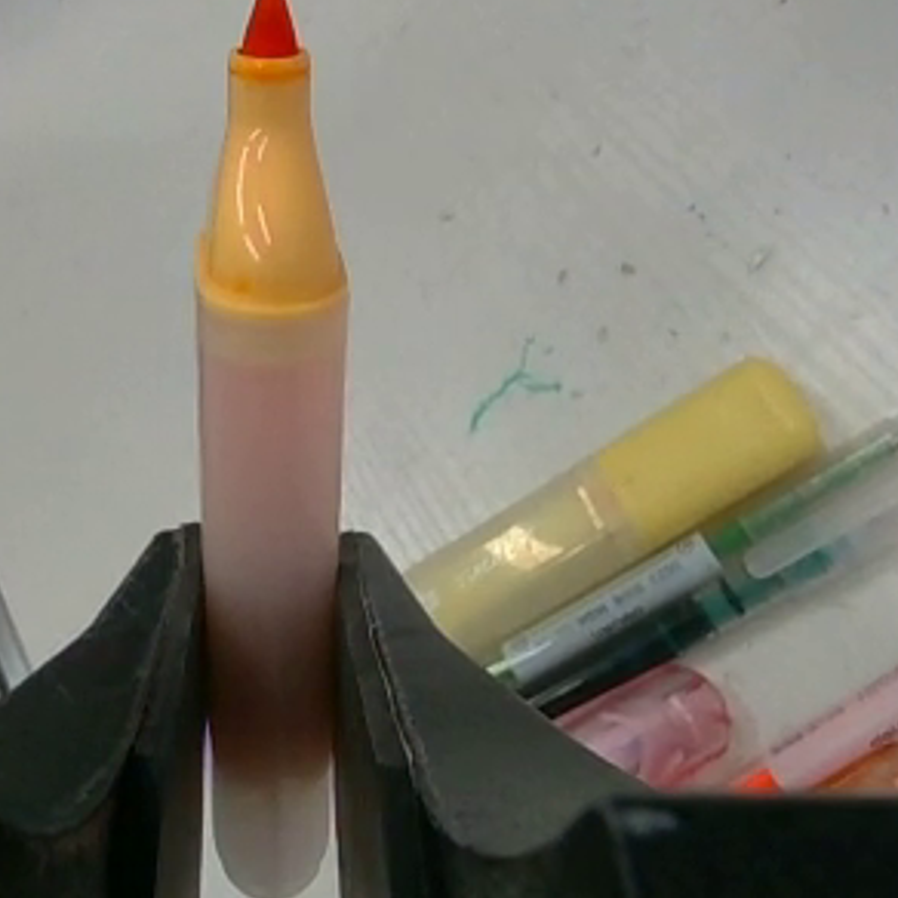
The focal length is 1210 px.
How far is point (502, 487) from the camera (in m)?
0.279
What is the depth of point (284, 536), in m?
0.115
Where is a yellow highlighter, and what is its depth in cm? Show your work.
Pixel: (742, 429)
Edge pixels: (588, 459), (647, 553)
Apparent size = sqrt((647 - 588)**2 + (553 - 459)**2) = 111 px
Real size ~ 2.2 cm
Distance = focal length * real size / apparent size = 1210 * 2.2 / 111 = 24.0 cm
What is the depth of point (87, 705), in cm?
8.9
